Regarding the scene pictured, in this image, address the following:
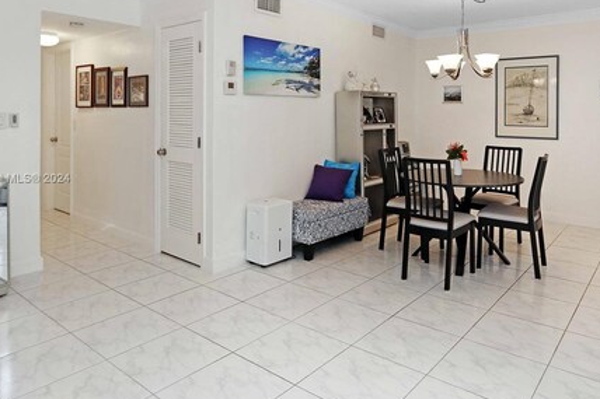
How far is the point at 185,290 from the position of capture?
3.69 metres

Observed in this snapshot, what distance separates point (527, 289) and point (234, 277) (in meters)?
2.30

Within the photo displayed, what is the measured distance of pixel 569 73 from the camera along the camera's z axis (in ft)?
17.2

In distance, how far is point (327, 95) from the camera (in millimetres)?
5030

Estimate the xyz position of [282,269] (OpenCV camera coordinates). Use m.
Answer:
(-0.14, 0.60, 4.12)

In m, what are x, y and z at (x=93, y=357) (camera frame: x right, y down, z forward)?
(-1.10, 0.84, 2.67)

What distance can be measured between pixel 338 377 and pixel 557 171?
14.6 ft

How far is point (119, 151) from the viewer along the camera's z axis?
5085 mm

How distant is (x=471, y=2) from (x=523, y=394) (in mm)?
4040

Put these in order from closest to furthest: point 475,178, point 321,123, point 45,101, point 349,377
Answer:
point 349,377
point 475,178
point 321,123
point 45,101

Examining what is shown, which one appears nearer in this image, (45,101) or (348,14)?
(348,14)

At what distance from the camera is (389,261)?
4264 millimetres

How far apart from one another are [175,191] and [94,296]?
1185 mm

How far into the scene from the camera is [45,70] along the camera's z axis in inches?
255

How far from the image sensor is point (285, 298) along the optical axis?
345 centimetres

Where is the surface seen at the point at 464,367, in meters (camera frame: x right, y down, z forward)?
(0.86, 0.87, 2.43)

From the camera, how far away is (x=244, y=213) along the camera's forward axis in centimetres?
428

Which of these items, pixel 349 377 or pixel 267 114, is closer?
pixel 349 377

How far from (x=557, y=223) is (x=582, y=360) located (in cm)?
350

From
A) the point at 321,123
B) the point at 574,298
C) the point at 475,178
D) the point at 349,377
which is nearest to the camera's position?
the point at 349,377

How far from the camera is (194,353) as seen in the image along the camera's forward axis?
8.81 ft

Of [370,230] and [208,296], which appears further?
[370,230]

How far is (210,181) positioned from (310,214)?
3.05ft
